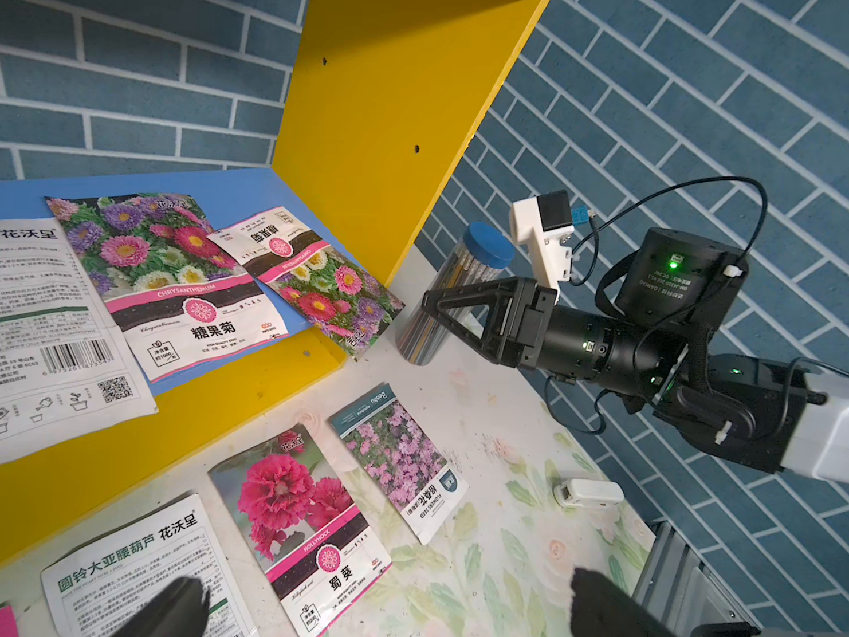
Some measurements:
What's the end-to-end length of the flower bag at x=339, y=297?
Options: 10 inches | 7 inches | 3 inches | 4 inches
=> 7 inches
